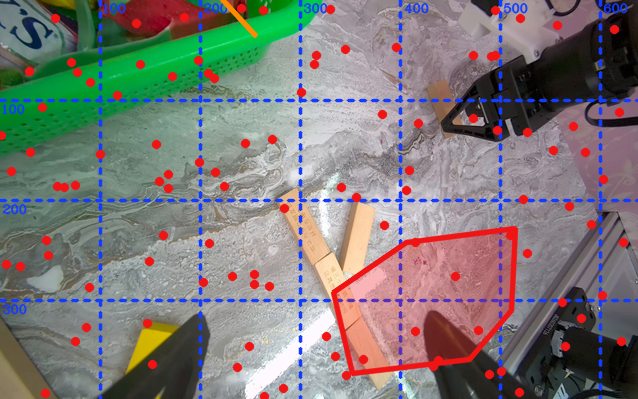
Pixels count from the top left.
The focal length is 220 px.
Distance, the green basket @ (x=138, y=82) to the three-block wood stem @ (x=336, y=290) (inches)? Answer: roughly 8.9 inches
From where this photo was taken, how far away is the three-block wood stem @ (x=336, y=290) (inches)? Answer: roughly 9.4 inches
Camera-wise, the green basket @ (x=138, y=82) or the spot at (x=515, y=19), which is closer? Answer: the green basket @ (x=138, y=82)
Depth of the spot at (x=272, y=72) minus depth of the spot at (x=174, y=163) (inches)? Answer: roughly 1.5 inches
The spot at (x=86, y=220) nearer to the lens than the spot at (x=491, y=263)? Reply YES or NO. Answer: YES
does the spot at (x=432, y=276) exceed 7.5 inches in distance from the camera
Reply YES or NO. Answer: YES
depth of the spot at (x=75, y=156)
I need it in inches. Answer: roughly 7.4 inches
